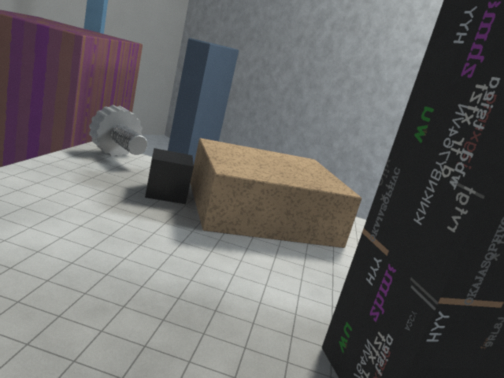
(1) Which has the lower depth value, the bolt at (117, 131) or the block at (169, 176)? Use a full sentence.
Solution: Of the bolt at (117, 131) and the block at (169, 176), the lower depth value goes to the block.
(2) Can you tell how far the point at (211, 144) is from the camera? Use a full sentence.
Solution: The range from the camera to the point at (211, 144) is 37.8 centimeters.
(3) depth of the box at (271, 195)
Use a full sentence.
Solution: Measured from the camera, the box at (271, 195) is 31.4 centimeters away.
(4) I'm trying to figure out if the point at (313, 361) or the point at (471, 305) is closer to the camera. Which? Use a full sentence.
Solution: In the depth comparison of the point at (313, 361) and the point at (471, 305), the closer one is the point at (471, 305).
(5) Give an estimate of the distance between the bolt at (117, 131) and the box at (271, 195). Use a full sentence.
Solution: The straight-line distance between the bolt at (117, 131) and the box at (271, 195) is 18.2 centimeters.
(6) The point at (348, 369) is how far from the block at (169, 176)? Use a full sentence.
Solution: Between the block at (169, 176) and the point at (348, 369), the distance is 20.8 centimeters.
